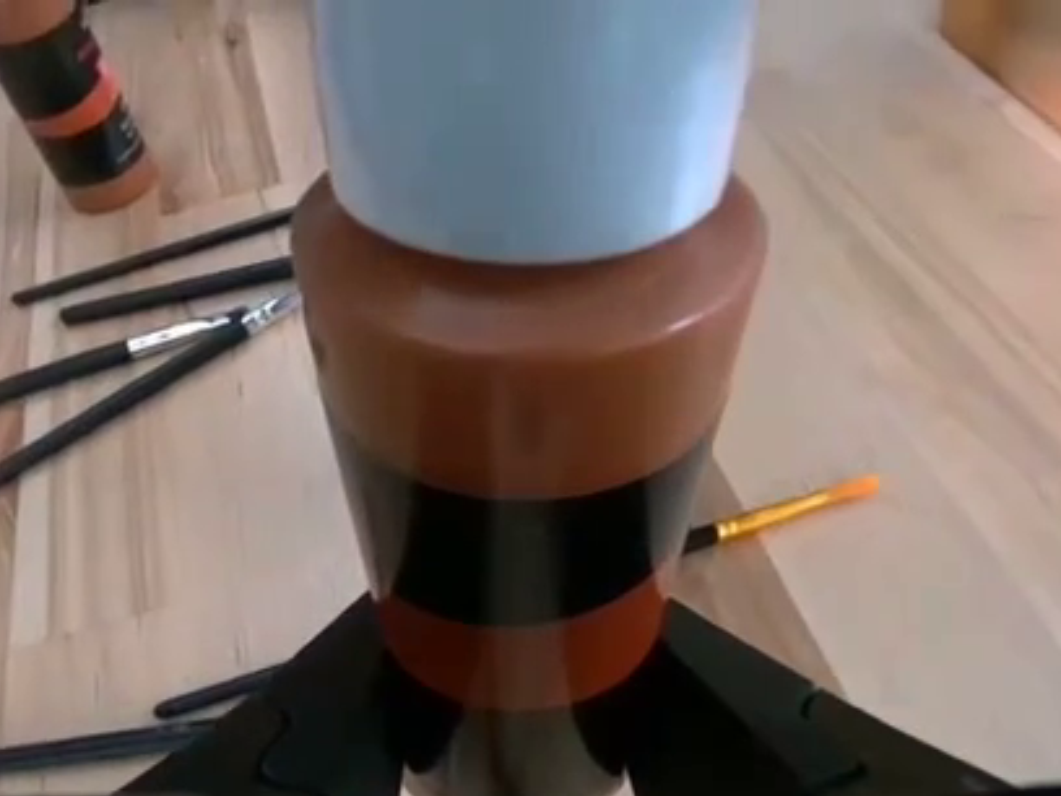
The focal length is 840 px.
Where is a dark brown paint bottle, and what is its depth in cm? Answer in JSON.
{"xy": [529, 269], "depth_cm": 5.1}
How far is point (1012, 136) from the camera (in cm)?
25.3
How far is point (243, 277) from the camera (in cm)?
26.3
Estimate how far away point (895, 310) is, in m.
0.22
